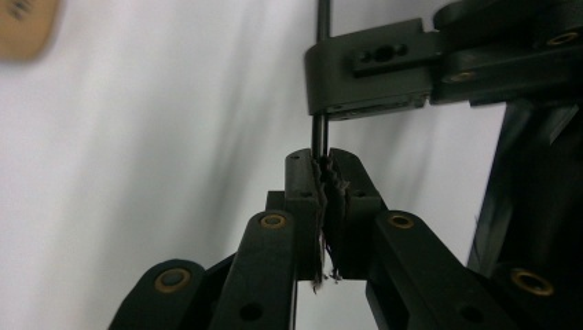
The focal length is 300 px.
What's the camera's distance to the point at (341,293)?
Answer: About 0.22 m.
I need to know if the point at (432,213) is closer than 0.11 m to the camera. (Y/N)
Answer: N.
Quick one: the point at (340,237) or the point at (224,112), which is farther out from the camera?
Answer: The point at (224,112).
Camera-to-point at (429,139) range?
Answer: About 0.22 m.
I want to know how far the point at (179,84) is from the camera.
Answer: About 0.21 m.
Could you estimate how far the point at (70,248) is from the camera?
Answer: About 0.20 m.
